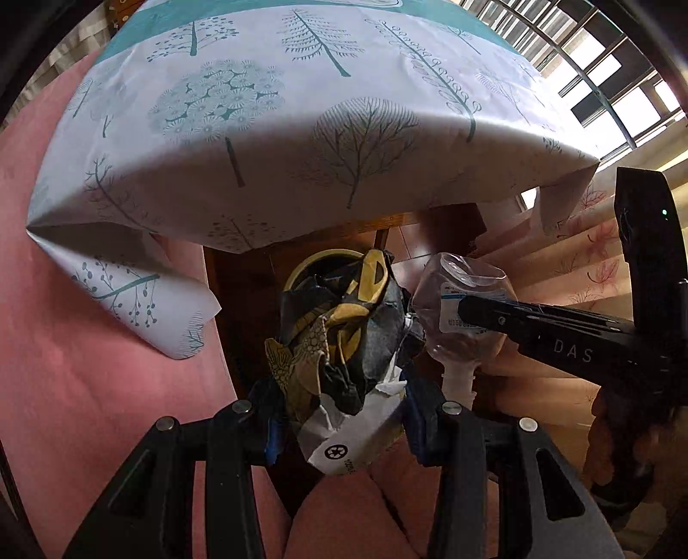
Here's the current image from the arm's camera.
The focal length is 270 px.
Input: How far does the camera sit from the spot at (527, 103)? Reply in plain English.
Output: Looks like 17.9 cm.
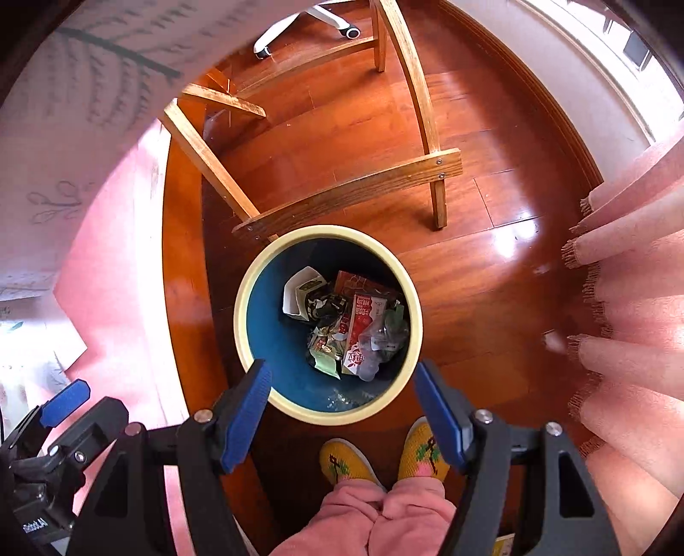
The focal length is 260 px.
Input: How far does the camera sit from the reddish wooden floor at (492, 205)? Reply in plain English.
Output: Looks like 44.9 cm.
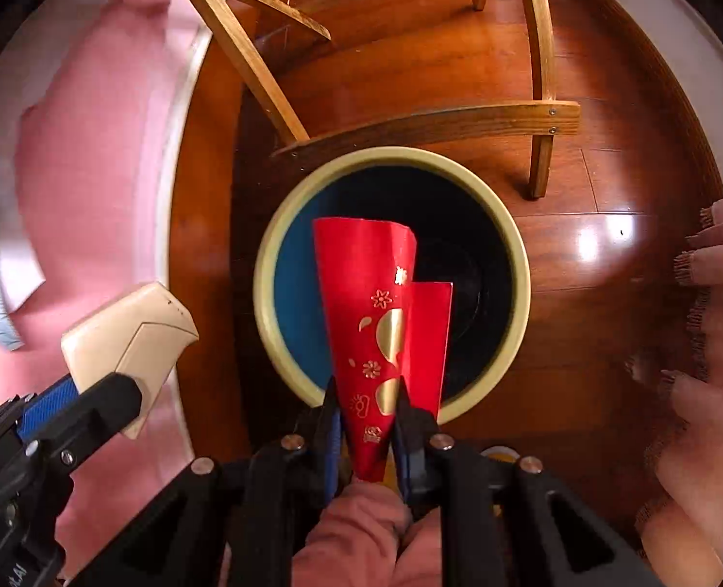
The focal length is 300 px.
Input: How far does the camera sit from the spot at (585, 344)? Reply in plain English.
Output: Looks like 36.3 cm.
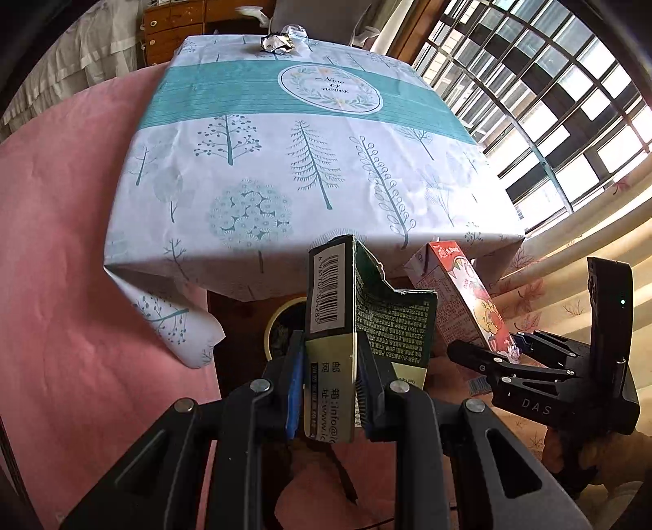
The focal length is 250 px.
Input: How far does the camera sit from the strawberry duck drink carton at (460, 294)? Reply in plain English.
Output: Looks like 17.2 cm.
